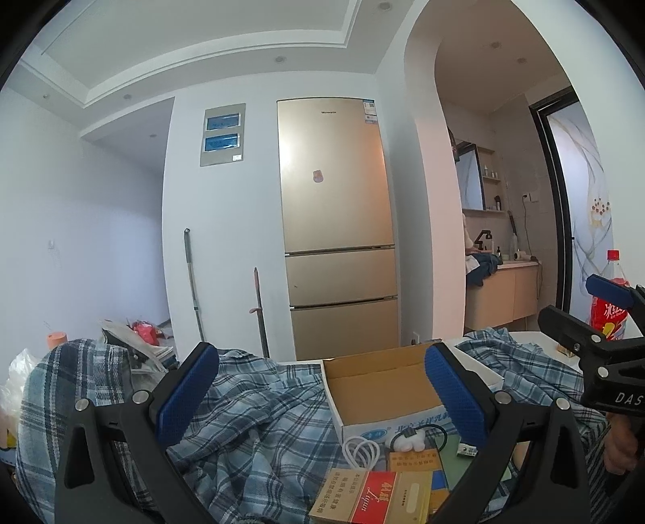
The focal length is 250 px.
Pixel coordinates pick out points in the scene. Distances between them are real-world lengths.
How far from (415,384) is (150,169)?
4027mm

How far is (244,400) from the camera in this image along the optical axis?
308 millimetres

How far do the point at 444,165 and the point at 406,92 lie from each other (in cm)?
53.8

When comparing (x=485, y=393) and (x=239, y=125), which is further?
(x=239, y=125)

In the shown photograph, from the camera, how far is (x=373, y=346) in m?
1.169

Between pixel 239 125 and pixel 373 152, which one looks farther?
pixel 239 125

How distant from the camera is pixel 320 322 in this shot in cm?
113.7

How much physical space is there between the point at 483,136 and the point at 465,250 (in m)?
1.362

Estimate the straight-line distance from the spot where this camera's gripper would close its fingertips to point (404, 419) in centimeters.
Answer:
18.9

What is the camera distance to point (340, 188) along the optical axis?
1.109m

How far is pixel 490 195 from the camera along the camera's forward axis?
5.638ft

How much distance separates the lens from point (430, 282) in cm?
130.4

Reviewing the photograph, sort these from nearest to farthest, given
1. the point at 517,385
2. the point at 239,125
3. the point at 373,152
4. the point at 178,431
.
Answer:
1. the point at 178,431
2. the point at 517,385
3. the point at 373,152
4. the point at 239,125

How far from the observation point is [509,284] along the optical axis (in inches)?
51.23

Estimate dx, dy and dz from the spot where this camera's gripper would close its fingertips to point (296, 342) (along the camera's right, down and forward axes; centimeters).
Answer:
(-12.3, 29.7, 100.8)

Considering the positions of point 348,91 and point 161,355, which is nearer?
point 161,355

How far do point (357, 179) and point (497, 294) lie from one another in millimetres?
1134

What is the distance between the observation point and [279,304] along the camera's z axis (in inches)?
64.12

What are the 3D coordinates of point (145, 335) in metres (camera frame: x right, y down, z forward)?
(-1.988, 0.711, 2.203)

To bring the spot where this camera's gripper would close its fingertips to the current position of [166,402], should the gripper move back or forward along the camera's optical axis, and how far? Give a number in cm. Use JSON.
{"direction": "back", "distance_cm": 6.9}

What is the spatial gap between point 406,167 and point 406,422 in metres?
1.529

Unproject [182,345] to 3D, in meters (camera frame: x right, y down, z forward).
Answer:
(-1.042, 0.546, 1.576)

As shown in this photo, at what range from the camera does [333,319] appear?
44.89 inches

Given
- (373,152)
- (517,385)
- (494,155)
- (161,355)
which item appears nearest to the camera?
(517,385)

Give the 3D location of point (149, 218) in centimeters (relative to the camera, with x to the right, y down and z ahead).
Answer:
(-248.6, -76.7, 287.8)

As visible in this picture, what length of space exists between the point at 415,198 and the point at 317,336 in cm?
97.1

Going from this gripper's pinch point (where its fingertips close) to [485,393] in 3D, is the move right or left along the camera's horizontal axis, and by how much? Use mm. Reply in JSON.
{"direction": "right", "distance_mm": 57}
